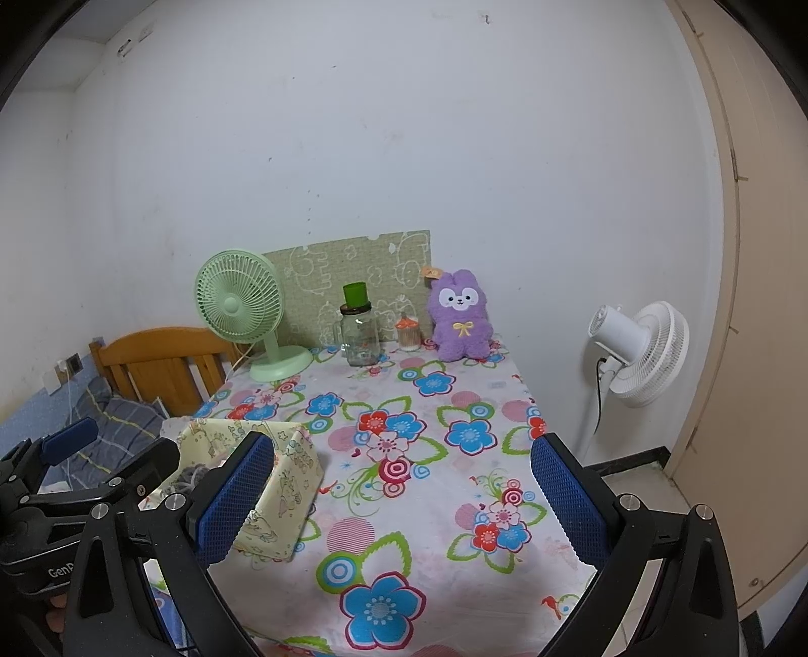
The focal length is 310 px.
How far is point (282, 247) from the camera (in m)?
0.755
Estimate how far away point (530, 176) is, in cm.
64.6
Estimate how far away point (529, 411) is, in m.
0.491
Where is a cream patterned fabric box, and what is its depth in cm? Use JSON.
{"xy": [283, 485], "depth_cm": 29.6}
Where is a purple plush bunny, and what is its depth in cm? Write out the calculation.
Location: (461, 316)
Opposite edges: (432, 321), (487, 312)
Span in the image = √((487 - 432)² + (321 - 312)²) = 56 px
Physical span ≈ 13.0 cm
Depth = focal length × physical span / span in the image = 310 × 13.0 / 56 = 72.0 cm
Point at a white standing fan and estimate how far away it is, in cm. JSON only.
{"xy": [639, 354], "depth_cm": 59.9}
